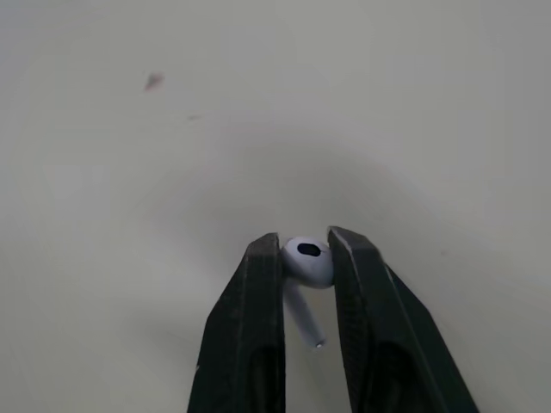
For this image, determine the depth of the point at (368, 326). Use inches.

2.4 inches

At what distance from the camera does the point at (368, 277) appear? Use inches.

2.7 inches

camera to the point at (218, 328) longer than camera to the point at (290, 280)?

nope

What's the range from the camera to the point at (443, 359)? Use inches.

2.4 inches

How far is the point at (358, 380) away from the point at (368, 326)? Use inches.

0.6 inches

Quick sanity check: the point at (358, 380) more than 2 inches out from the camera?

yep

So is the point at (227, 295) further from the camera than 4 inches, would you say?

nope

